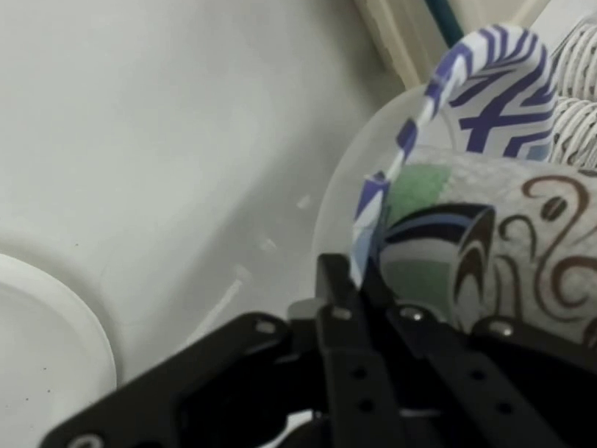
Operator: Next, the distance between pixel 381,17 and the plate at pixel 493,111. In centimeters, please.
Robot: 11.7
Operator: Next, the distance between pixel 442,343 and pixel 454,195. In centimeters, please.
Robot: 6.8
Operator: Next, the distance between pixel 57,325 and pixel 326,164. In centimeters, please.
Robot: 21.4
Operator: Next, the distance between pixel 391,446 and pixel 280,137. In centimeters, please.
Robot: 29.6
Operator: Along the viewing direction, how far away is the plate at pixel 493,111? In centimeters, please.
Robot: 22.8
